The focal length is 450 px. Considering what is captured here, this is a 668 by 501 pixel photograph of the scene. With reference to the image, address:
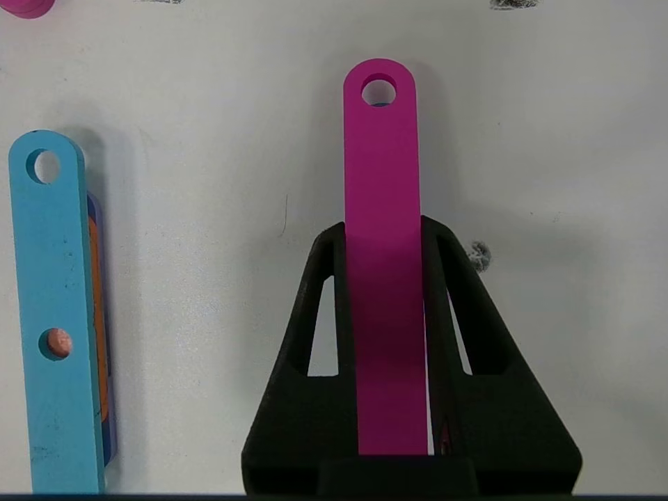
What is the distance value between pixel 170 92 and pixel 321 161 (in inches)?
1.94

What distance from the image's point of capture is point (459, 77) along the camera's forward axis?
0.132 meters

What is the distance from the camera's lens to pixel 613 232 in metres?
0.132

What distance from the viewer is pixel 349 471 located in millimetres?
65

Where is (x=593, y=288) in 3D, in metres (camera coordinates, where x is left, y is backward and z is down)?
(-0.078, -0.133, 0.011)

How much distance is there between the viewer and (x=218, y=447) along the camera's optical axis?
140 mm

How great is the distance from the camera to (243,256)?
13.7 centimetres

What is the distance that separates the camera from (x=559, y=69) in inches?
5.13

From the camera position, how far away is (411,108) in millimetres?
119

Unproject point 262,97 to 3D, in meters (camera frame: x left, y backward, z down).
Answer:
(0.021, -0.134, -0.045)

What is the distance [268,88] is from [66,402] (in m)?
0.108

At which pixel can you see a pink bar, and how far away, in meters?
[380, 174], 0.120 meters

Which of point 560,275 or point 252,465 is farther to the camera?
point 560,275

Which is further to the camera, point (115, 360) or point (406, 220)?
point (115, 360)

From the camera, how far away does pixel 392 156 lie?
11.9 cm

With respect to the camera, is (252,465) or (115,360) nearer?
(252,465)

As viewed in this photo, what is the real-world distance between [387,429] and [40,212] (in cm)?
11.2

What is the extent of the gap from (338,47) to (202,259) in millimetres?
74
